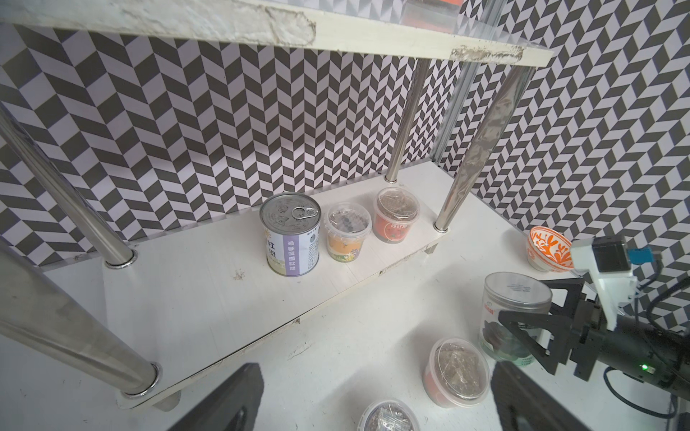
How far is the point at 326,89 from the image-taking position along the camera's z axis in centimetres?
45.8

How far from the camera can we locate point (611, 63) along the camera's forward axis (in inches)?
19.10

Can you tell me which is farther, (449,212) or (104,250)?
(449,212)

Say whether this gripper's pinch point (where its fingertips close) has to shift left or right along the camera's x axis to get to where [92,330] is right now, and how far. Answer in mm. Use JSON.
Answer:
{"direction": "left", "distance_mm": 190}

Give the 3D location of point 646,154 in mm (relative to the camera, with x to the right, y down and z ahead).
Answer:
(565, -148, 487)

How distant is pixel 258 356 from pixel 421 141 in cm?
68.3

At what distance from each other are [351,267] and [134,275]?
10.78 inches

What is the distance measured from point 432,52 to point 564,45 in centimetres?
57.8

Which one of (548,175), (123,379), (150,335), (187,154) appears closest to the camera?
(123,379)

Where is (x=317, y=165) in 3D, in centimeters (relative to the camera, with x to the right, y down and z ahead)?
(-10.9, -14.0, 55.2)

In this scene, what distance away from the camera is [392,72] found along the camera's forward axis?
1.740 feet

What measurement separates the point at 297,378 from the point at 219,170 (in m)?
0.343

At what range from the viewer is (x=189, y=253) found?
32.5 cm

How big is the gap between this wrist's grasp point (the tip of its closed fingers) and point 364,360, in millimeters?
286

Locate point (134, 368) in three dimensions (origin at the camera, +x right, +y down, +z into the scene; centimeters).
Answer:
(-19.8, 11.0, 20.6)

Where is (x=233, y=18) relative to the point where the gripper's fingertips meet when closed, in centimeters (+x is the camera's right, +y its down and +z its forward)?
(-5.6, -13.4, 0.6)

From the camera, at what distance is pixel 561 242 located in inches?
22.00

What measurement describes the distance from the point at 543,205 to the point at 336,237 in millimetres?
609

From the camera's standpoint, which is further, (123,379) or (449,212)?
(449,212)

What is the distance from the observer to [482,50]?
0.209 meters

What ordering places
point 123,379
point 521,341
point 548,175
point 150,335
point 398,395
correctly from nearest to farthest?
point 123,379, point 150,335, point 521,341, point 398,395, point 548,175

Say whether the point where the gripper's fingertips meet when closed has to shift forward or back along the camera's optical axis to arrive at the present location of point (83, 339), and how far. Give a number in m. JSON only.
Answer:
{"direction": "forward", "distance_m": 0.066}

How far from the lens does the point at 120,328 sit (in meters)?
0.256

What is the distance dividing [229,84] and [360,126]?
0.926 feet

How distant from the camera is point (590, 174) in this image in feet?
1.831

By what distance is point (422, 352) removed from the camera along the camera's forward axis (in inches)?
14.89

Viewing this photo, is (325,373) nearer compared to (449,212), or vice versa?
(325,373)
